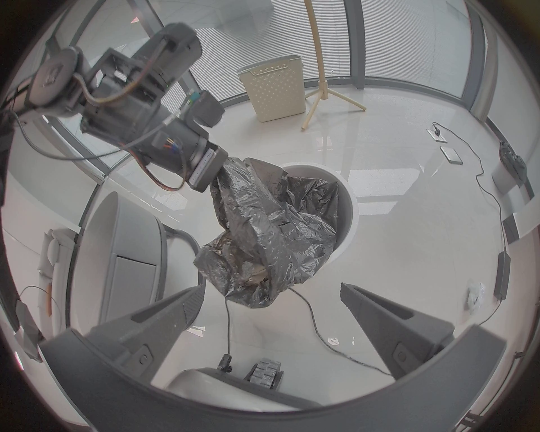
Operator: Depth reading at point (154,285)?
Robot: Depth: 29.7 cm.
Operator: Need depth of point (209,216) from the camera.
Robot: Approximately 64.1 cm.
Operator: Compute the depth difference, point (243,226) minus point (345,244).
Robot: Depth difference is -7.1 cm.
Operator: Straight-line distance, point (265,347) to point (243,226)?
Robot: approx 44.9 cm
